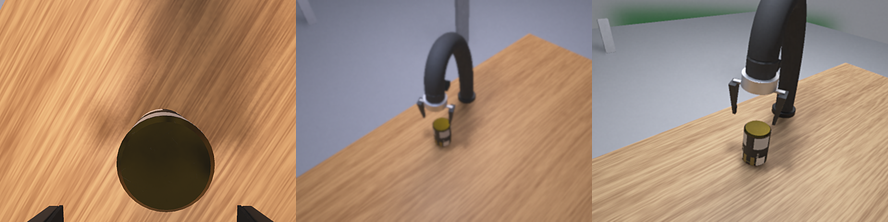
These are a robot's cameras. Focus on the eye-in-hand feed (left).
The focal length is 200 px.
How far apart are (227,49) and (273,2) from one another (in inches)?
2.97

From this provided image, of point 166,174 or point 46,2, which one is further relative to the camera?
point 46,2

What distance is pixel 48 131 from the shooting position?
10.45 inches

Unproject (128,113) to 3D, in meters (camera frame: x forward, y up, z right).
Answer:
(0.259, -0.003, -0.024)

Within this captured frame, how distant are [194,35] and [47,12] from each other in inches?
7.34

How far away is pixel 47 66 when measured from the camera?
0.854ft

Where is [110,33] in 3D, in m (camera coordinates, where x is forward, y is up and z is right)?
(0.254, 0.097, -0.046)

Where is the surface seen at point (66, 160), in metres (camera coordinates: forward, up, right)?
(0.267, -0.065, -0.107)

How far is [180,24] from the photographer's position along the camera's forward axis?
24.9cm

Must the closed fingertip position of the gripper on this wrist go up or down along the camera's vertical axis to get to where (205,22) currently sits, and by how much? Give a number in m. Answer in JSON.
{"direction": "up", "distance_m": 0.166}

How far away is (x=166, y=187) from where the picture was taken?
0.493ft

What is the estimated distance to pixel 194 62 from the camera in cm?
25.1

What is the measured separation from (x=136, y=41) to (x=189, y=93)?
92 mm

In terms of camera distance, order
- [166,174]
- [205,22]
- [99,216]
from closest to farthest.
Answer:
1. [166,174]
2. [205,22]
3. [99,216]

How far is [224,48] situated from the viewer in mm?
249

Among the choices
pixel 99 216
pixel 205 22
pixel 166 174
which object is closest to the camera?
pixel 166 174

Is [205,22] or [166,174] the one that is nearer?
[166,174]

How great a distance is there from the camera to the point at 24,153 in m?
0.27

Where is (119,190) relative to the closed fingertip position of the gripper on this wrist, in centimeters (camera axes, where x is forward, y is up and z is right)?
(15.2, -4.5, -3.9)

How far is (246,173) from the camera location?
25.7cm

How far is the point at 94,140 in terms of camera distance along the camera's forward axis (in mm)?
263

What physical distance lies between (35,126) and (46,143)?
0.03 meters

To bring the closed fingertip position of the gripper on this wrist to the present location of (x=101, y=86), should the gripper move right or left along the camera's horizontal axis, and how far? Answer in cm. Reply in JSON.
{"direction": "left", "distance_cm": 6.0}

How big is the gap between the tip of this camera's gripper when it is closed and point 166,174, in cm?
4.0

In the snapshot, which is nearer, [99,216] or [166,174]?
[166,174]

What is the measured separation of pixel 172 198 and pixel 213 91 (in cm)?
15.0

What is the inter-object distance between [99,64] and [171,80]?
0.09 metres
